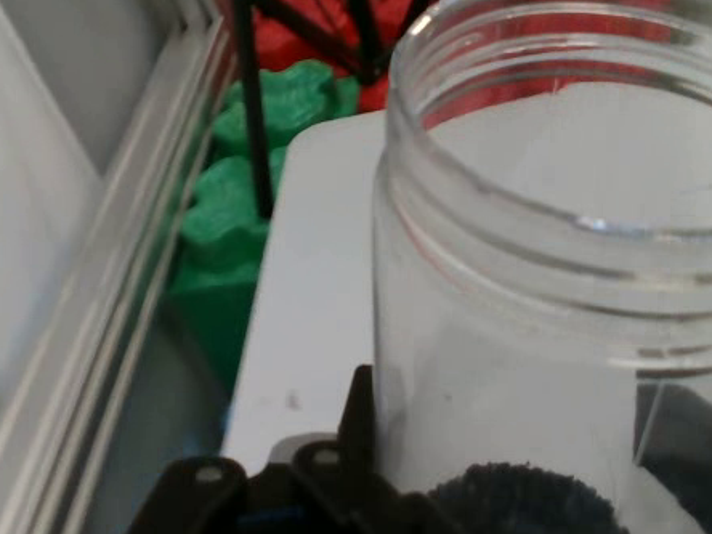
Give the 3D distance separating point <194, 72> and point <268, 182>.
(A) 23.9 cm
(B) 39.2 cm
Answer:
A
Is point <316, 188> more remote from the camera than point <138, 161>?
(A) No
(B) Yes
Answer:
A
What distance is point <194, 72> from the camera at?
(A) 175.8 cm
(B) 98.4 cm
Answer:
B
How far is point <238, 2> from me, looking through this camera?
(A) 30.0 cm
(B) 75.0 cm
(C) 19.0 cm
(D) 47.4 cm
Answer:
B
